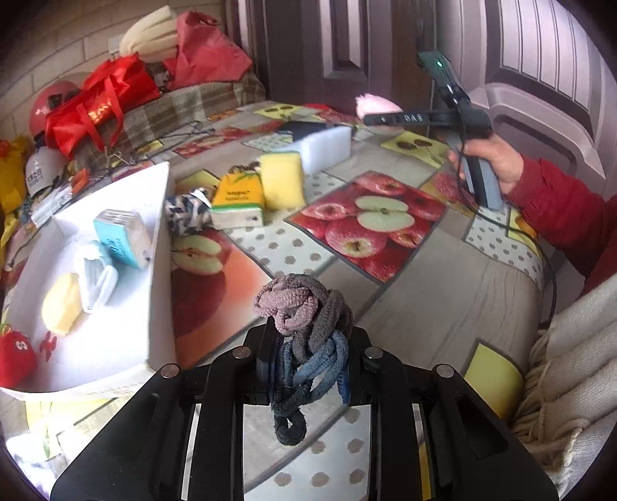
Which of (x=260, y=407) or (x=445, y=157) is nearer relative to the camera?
(x=260, y=407)

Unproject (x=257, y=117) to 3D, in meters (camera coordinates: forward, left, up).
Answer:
(0.555, 0.130, 0.363)

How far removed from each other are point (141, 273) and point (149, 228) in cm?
7.7

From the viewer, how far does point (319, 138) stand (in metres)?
0.279

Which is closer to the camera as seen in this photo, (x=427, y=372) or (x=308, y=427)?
(x=427, y=372)

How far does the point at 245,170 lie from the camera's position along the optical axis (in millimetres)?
292

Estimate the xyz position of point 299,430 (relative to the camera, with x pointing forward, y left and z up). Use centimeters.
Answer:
(7.4, 0.2, -7.0)

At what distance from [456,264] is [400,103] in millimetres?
534

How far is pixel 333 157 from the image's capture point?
312 mm

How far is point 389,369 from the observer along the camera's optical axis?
0.068m

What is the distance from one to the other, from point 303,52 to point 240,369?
109.9 cm

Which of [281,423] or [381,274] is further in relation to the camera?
[381,274]

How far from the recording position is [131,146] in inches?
21.97

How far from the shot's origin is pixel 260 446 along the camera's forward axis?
0.099m

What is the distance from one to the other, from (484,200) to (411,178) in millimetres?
108

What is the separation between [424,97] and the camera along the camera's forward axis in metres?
0.453

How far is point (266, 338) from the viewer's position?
0.083 metres

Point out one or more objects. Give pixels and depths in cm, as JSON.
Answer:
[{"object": "tissue pack", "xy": [122, 239], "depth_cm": 16.5}, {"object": "patterned cloth ball", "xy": [187, 214], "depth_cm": 21.1}, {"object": "white foam block", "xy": [328, 148], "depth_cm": 29.6}, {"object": "yellow packet", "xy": [239, 193], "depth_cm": 22.9}, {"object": "fruit-print tablecloth", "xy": [386, 278], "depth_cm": 18.4}, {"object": "yellow sponge", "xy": [282, 179], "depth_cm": 22.9}]
